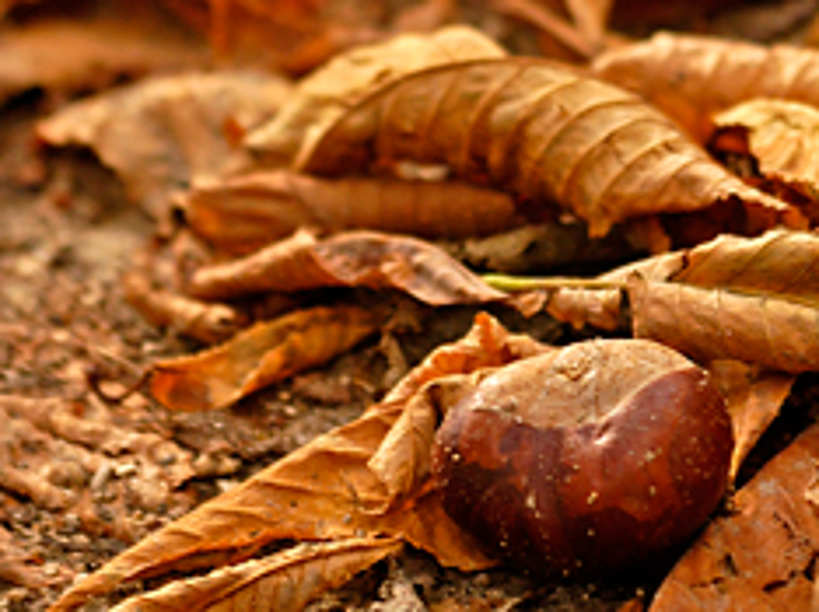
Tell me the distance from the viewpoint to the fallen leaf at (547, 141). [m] I'd estimate 0.289 meters.
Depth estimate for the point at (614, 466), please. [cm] It's 24.9 centimeters away.
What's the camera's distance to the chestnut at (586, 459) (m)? It's about 0.250 meters away.
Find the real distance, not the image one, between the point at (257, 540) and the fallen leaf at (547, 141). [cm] They're about 6.1 centimeters apart.
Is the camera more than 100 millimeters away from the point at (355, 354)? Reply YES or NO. YES
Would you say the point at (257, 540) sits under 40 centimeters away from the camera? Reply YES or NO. YES
